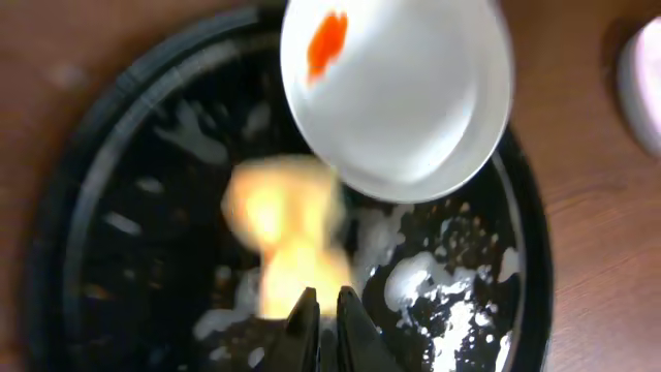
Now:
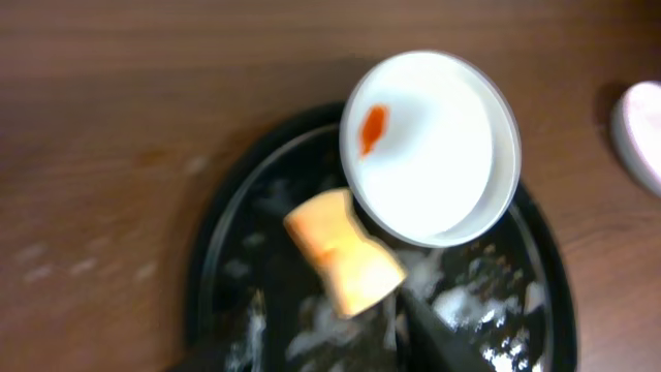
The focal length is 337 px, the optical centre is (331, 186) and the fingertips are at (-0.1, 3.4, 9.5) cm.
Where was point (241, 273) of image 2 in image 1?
[129, 232]
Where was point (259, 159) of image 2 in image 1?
[157, 75]
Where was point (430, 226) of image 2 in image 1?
[396, 171]
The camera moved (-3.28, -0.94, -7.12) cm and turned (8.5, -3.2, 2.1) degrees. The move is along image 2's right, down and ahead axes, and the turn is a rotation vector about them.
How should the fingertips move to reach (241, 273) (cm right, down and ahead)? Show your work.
Same point in image 1: (129, 232)
Lens distortion: small
Corrected for the turn = (129, 232) rotated by (-8.5, 3.2, -2.1) degrees = (150, 289)
Disparity in x = 150 - 241 = -91 px
Pixels from centre = 150 - 331 = -181 px
Depth = (focal length * move right - pixels from centre * move ahead) / disparity = (337 * (-3.28) - (-181) * (-7.12)) / (-91) = (-1105.36 - 1288.72) / (-91) = -2394.08 / (-91) = 26.3 cm
Right of the camera = (x - centre x) * depth / focal length = (241 - 331) * 26.3 / 337 = -7.0 cm
Down from the camera = (y - centre y) * depth / focal length = (273 - 186) * 26.3 / 337 = 6.8 cm
From the fingertips = (right, down, depth) - fingertips = (-7.0, 6.8, 26.3) - (-0.1, 3.4, 9.5) = (-6.9, 3.4, 16.8) cm
Between the fingers? no
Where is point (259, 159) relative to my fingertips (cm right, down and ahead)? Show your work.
Same point in image 1: (157, 75)
Lens distortion: small
Corrected for the turn = (157, 75) rotated by (-8.5, 3.2, -2.1) degrees = (183, 136)
Disparity in x = 183 - 259 = -76 px
Pixels from centre = 183 - 331 = -148 px
Depth = (focal length * move right - pixels from centre * move ahead) / disparity = (337 * (-3.28) - (-148) * (-7.12)) / (-76) = (-1105.36 - 1053.76) / (-76) = -2159.12 / (-76) = 28.4 cm
Right of the camera = (x - centre x) * depth / focal length = (259 - 331) * 28.4 / 337 = -6.1 cm
Down from the camera = (y - centre y) * depth / focal length = (159 - 186) * 28.4 / 337 = -2.3 cm
From the fingertips = (right, down, depth) - fingertips = (-6.1, -2.3, 28.4) - (-0.1, 3.4, 9.5) = (-6.0, -5.7, 18.9) cm
Between the fingers? no
